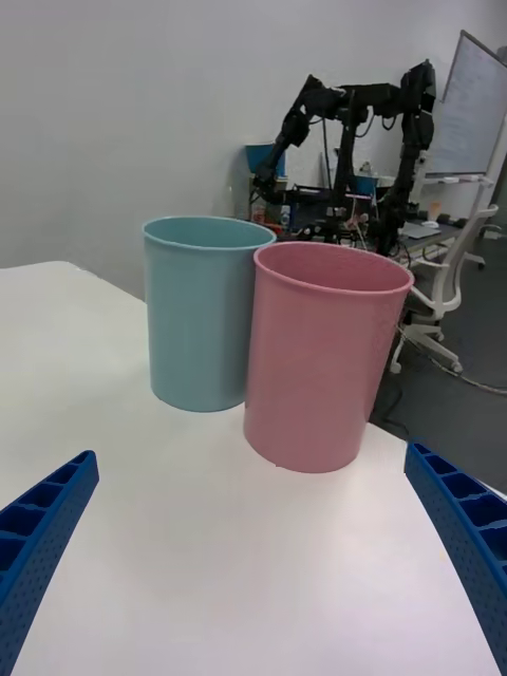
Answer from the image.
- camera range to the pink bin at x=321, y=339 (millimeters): 385
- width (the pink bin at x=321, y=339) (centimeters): 14.1
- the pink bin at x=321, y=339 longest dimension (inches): 10.4
